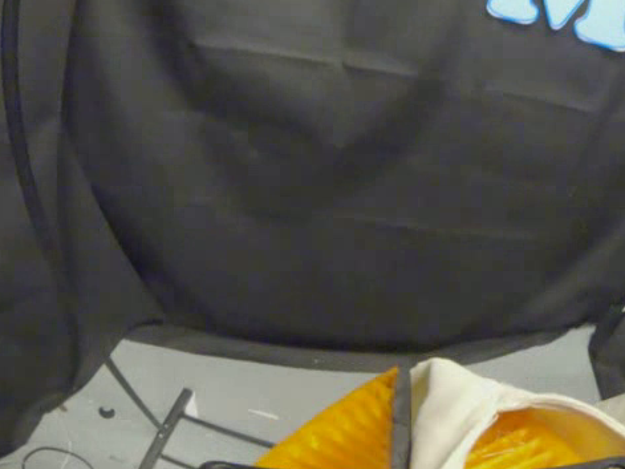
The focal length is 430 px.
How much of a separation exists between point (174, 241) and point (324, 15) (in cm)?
70.8

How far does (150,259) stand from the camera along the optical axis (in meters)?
1.112

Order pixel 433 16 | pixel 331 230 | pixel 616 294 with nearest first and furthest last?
pixel 433 16 < pixel 331 230 < pixel 616 294

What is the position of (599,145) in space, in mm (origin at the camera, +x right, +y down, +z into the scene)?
(692, -226, 835)

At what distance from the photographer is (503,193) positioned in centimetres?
91.9

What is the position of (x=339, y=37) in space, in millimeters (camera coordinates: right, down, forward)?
(36, -423, 732)

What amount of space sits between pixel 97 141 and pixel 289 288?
641 mm

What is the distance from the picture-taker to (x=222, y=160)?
90.0 cm

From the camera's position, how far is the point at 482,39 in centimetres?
71.4

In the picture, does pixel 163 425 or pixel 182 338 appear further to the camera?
pixel 182 338

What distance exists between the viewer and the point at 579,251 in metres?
1.059

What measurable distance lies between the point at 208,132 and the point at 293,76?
8.92 inches

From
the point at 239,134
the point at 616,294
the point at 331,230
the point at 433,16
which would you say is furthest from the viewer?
the point at 616,294

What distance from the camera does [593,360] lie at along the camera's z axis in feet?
4.177

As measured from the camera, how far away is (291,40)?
0.736 m

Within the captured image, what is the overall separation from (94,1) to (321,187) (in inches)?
27.34

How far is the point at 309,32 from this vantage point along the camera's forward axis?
727 millimetres

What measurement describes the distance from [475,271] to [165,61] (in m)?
0.952

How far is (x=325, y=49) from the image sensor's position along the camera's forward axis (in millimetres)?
744

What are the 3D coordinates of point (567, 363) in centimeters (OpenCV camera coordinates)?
(87.0, 58.3, 128.1)

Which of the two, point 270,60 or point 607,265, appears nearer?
point 270,60

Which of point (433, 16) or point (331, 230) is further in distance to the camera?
point (331, 230)

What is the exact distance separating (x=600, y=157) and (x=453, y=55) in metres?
0.498
